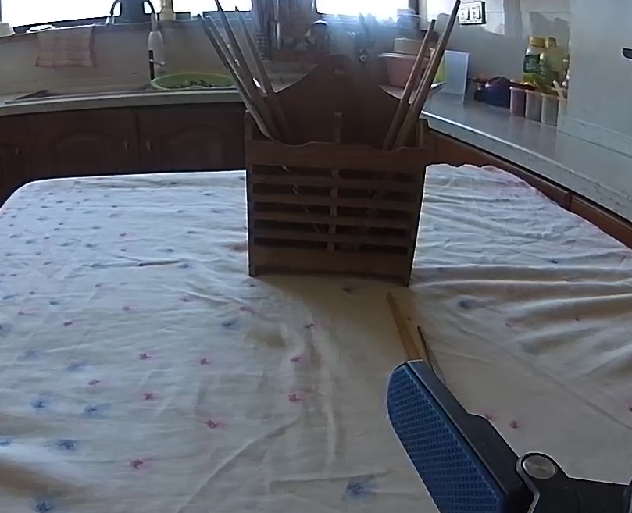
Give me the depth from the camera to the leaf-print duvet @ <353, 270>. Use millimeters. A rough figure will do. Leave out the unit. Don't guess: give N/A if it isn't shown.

N/A

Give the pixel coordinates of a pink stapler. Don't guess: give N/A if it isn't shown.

N/A

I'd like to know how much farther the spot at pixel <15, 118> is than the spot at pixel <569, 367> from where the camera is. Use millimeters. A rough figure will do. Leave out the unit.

888

